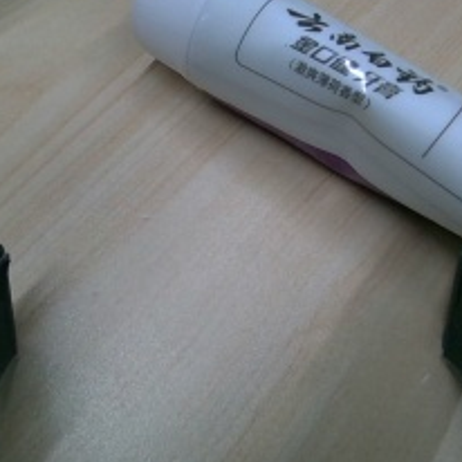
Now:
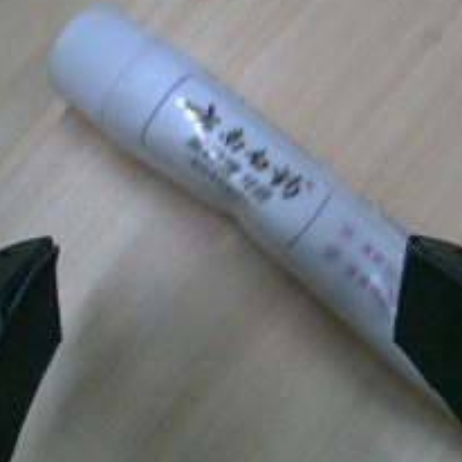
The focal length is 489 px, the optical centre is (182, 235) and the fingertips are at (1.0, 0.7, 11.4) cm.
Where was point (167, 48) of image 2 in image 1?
out of view
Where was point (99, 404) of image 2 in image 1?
[174, 387]
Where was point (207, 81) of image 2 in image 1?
[309, 2]
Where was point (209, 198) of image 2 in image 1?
[312, 135]
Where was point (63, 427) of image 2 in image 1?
[124, 416]
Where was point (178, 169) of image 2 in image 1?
[280, 85]
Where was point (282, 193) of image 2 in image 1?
[413, 89]
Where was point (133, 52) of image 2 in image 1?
out of view
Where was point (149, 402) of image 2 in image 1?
[242, 386]
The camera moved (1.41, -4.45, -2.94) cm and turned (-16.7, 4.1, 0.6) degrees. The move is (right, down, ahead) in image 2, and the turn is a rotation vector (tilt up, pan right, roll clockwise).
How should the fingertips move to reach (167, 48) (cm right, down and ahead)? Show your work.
Same point in image 1: out of view, so can't triangulate
Estimated depth ~ 12.3 cm
Right of the camera = (x - centre x) * depth / focal length = (167 - 182) * 12.3 / 489 = -0.4 cm
Down from the camera = (y - centre y) * depth / focal length = (48 - 235) * 12.3 / 489 = -4.7 cm
Offset = (right, down, depth) - fingertips = (-0.4, -4.7, 12.3) - (1.0, 0.7, 11.4) = (-1.4, -5.4, 0.9) cm
Is that point where the fingertips would close? no
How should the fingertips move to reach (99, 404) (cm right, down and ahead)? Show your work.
Same point in image 1: (174, 387)
Lens distortion: small
With the camera's turn undone = (174, 387) rotated by (16.7, -4.1, -0.6) degrees = (141, 240)
Disparity in y = 240 - 404 = -164 px
Pixels from centre = 240 - 235 = 5 px
Depth = (focal length * move down - pixels from centre * move ahead) / disparity = (489 * (-4.45) - 5 * (-2.94)) / (-164) = (-2176.05 - (-14.7)) / (-164) = -2161.35 / (-164) = 13.2 cm
Right of the camera = (x - centre x) * depth / focal length = (99 - 182) * 13.2 / 489 = -2.2 cm
Down from the camera = (y - centre y) * depth / focal length = (404 - 235) * 13.2 / 489 = 4.6 cm
Offset = (right, down, depth) - fingertips = (-2.2, 4.6, 13.2) - (1.0, 0.7, 11.4) = (-3.2, 3.9, 1.8) cm
Is that point where the fingertips would close? no
